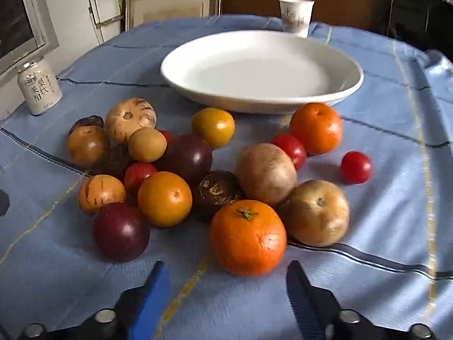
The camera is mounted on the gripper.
Give your best guess for how wide the large orange at (248,238) is. 4.4 cm
what depth is the empty white oval plate at (260,69) at 33.2 cm
Which one is more in the foreground, the paper cup at (295,15) or the large orange at (248,238)? the large orange
